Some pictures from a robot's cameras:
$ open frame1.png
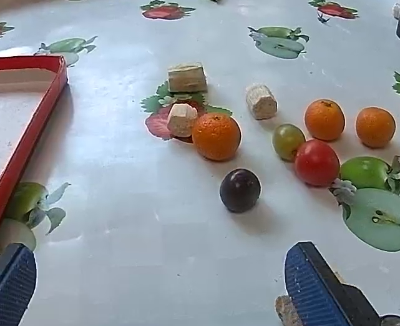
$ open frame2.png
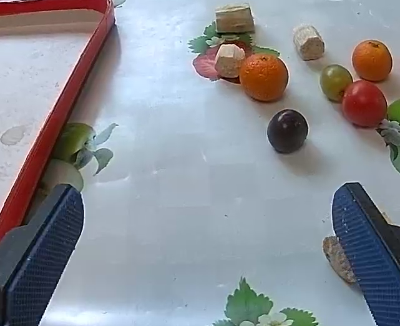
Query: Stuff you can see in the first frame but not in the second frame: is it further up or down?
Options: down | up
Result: up
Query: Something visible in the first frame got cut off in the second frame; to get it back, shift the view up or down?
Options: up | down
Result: up
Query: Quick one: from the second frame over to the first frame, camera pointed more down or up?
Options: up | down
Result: up
